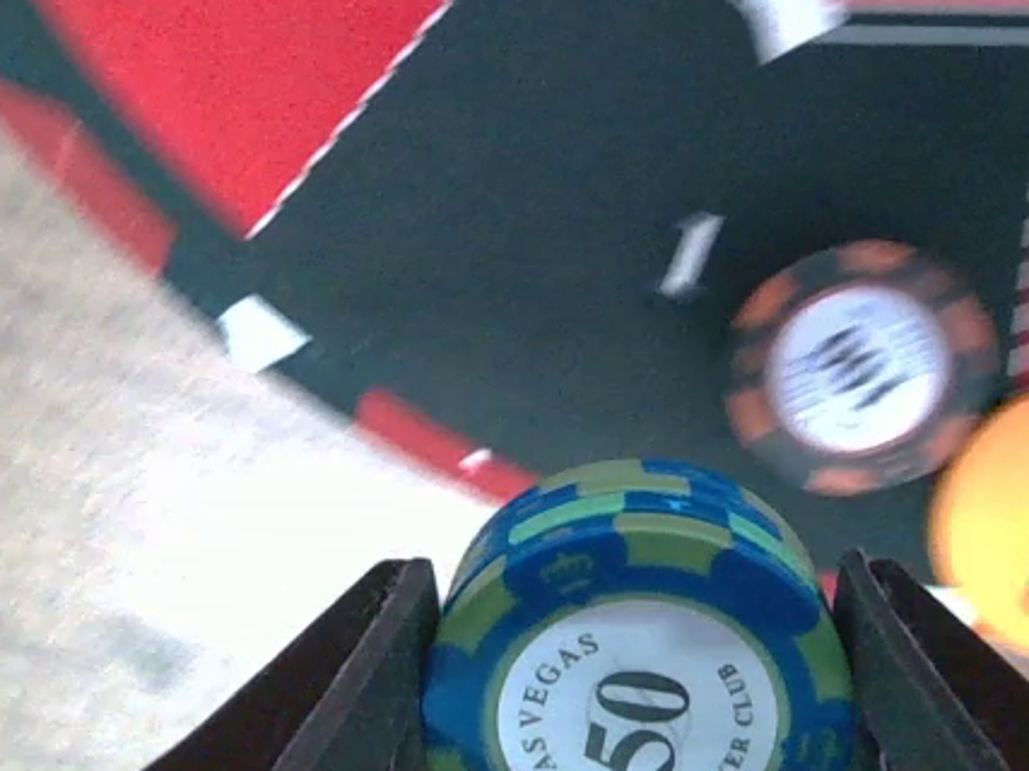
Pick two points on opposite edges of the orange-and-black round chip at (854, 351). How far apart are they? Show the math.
Physical span ≈ 3.9 cm
Opposite edges: (826, 250), (892, 482)
Apparent span = √((892 − 826)² + (482 − 250)²) = 241 px
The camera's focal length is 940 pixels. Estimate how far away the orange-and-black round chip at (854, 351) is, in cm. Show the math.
Distance from the camera = focal length × physical span / apparent span = 940 × 3.9 / 241 = 15.2 cm
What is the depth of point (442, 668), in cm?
6.8
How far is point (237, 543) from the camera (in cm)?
17.0
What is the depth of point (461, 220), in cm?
16.2
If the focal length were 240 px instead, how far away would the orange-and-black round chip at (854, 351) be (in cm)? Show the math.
Distance from the camera = focal length × physical span / apparent span = 240 × 3.9 / 241 = 3.9 cm
